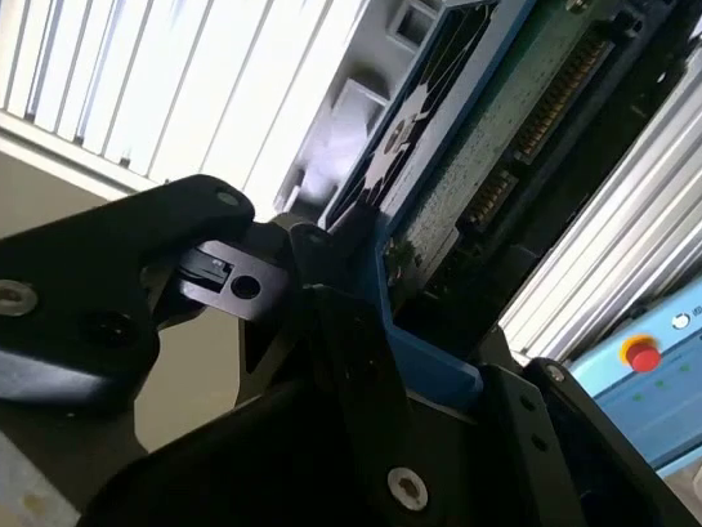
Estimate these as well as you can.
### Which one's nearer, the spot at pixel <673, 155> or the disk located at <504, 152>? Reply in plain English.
Going with the disk located at <504, 152>.

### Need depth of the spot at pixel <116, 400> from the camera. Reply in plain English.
About 6.9 cm.

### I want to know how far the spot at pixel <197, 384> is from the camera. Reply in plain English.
It's about 162.8 cm away.

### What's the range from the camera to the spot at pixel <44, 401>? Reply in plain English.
The spot at pixel <44, 401> sits about 6.7 cm away.

